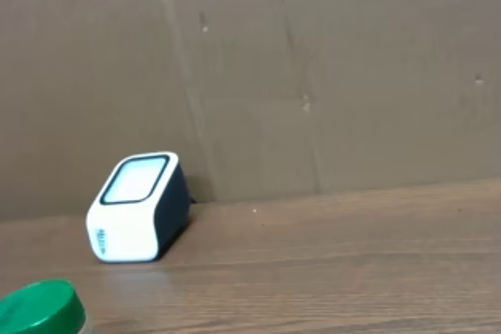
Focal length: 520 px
> Would you mind estimating how wide the white barcode scanner is (millimetres)? Digits only.
111
> Estimate how far from the lens the white barcode scanner is. Report lengths in millimetres. Digits only.
561
